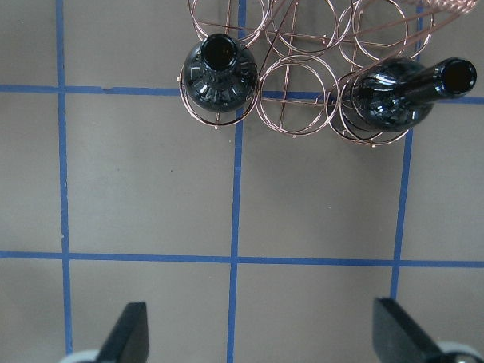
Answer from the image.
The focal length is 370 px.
the bottle at (220,68) fingertip range (cm)	16.1
